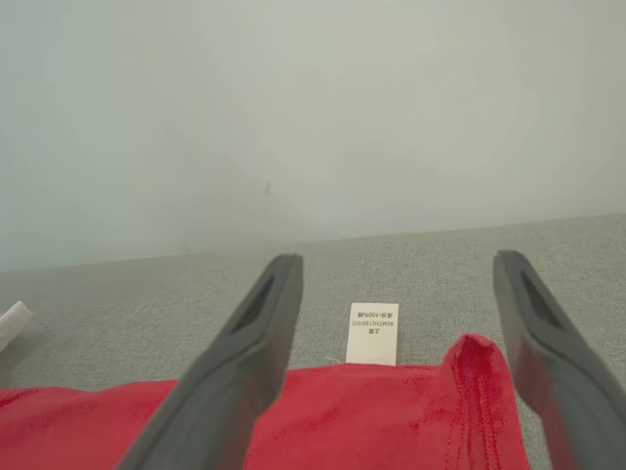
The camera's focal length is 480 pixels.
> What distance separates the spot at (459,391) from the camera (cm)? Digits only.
19.8
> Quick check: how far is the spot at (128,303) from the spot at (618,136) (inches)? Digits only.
18.9
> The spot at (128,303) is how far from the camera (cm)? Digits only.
36.3
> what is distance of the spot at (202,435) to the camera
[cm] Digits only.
7.0
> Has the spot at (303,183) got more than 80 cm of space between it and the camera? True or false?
false
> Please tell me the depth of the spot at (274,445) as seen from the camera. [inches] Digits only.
8.4
